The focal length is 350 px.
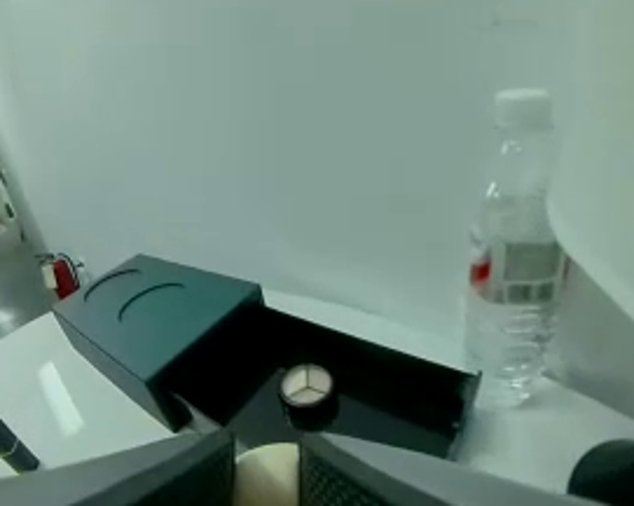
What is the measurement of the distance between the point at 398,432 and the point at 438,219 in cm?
17.4

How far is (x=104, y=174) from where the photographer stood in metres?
0.750

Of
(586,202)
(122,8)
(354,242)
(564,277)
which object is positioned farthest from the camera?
(122,8)

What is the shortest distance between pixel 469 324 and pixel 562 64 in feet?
0.604

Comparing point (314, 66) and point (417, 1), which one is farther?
point (314, 66)

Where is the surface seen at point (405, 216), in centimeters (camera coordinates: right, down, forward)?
(7.8, -3.2, 30.9)

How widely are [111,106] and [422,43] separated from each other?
0.587m

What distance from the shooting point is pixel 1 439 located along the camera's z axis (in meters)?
0.212

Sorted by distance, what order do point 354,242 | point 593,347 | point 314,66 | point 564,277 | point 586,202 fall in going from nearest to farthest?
1. point 586,202
2. point 564,277
3. point 593,347
4. point 314,66
5. point 354,242

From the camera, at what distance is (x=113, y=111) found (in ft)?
1.895

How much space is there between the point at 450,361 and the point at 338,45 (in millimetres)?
297

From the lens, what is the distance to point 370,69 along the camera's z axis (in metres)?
0.267

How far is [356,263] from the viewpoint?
14.63 inches

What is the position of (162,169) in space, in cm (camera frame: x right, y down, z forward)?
(-25.7, -14.2, 55.1)

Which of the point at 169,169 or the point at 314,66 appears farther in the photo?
the point at 169,169

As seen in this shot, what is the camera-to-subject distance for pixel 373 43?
25.5 centimetres

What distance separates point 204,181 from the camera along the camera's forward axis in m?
0.486

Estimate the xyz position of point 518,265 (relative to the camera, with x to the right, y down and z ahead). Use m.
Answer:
(0.120, 0.007, 0.200)

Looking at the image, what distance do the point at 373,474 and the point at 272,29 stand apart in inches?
13.76

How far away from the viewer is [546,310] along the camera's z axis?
21.1 centimetres

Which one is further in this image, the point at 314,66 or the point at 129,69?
the point at 129,69

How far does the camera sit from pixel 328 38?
0.275 m

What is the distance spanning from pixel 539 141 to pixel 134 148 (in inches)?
24.45
